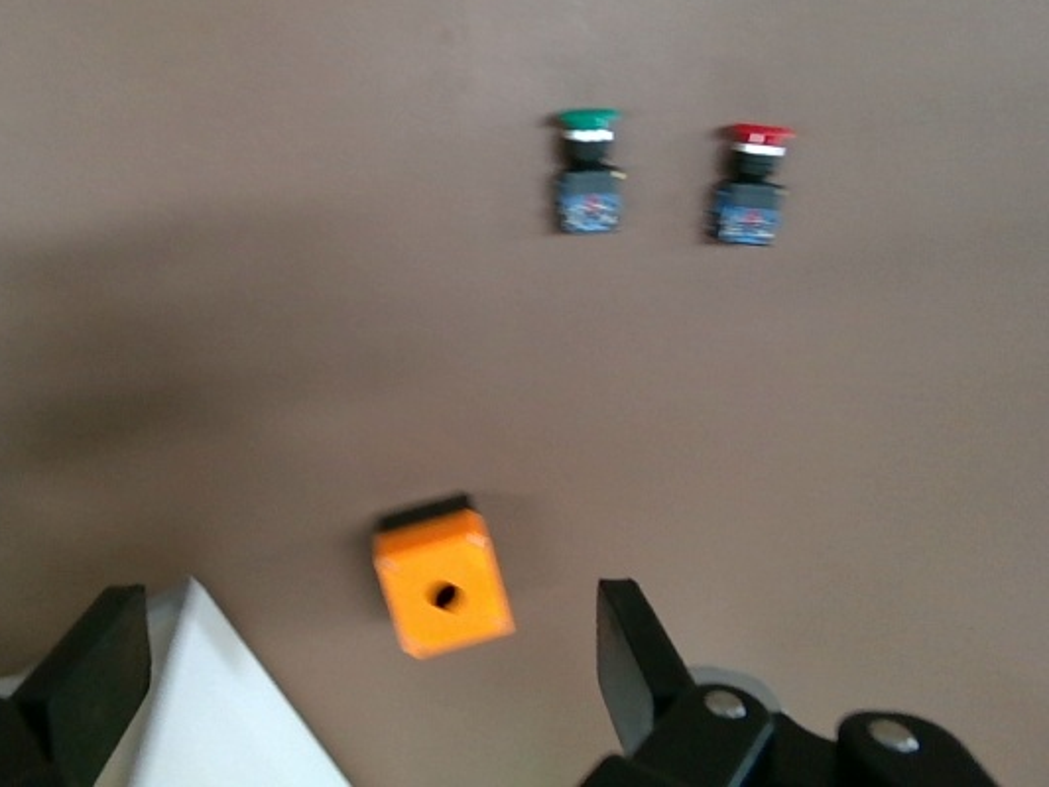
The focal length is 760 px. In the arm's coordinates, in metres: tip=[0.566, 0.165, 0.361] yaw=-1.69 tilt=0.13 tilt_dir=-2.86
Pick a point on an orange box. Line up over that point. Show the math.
Orange box: pixel (439, 575)
Going straight down, the gripper lands at: (375, 282)
Offset right in the picture ~ 0.038 m
Offset up in the picture ~ -0.188 m
Picture right, in the arm's axes = (cos(yaw), sin(yaw)) = (cos(-1.69), sin(-1.69)) = (-0.119, -0.993)
Picture up, in the arm's axes = (-sin(yaw), cos(yaw)) = (0.993, -0.119)
Move = offset right * picture right + offset up * picture up = 0.038 * (-0.119, -0.993) + (-0.188) * (0.993, -0.119) = (-0.191, -0.015) m
Target = tip + move = (0.566, 0.165) + (-0.191, -0.015) = (0.375, 0.150) m
Distance to move = sqrt((-0.191)**2 + (-0.015)**2) = 0.192 m
Lined up already (within 0.02 m)? 0.192 >= 0.02, so no
